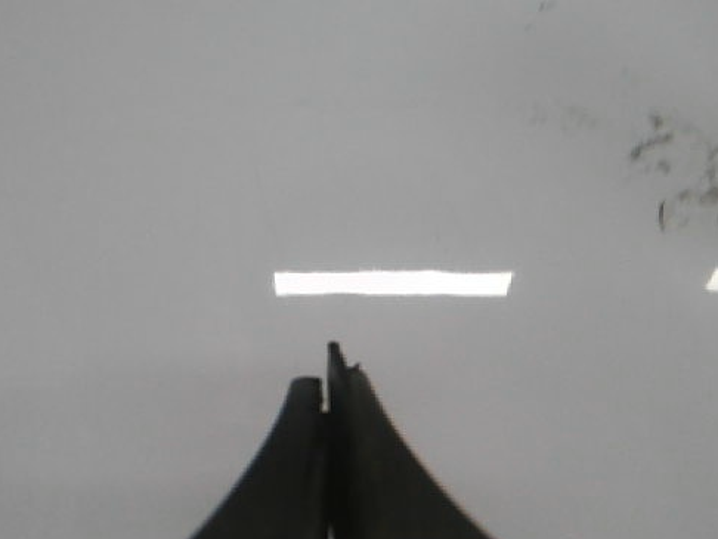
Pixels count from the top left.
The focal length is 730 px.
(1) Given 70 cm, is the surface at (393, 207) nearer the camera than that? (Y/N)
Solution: Y.
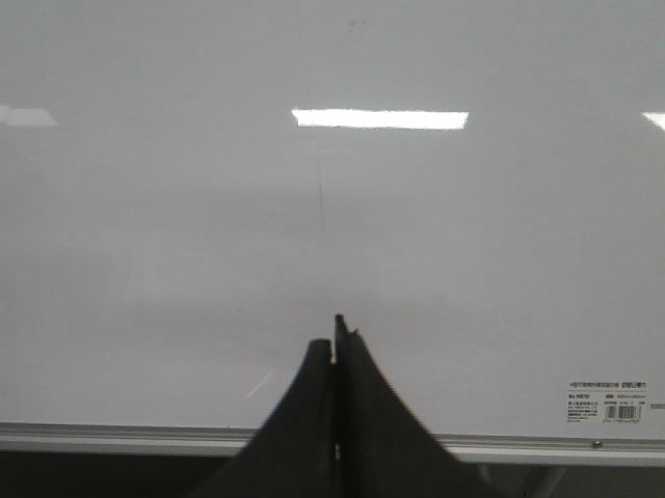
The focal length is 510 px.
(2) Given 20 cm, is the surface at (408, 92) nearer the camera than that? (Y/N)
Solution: N.
